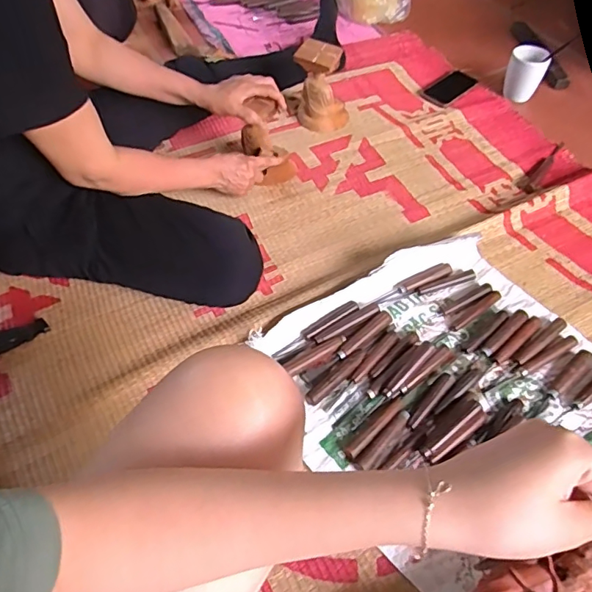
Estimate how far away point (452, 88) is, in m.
1.226
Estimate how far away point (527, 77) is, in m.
1.143
